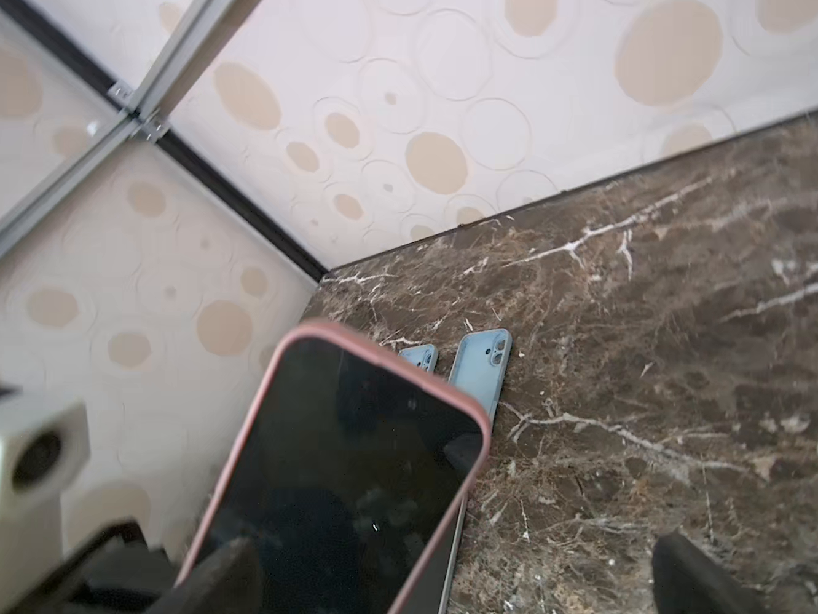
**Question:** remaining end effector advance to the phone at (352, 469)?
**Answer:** 3.8 centimeters

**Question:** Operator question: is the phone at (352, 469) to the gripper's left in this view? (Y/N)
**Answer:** Y

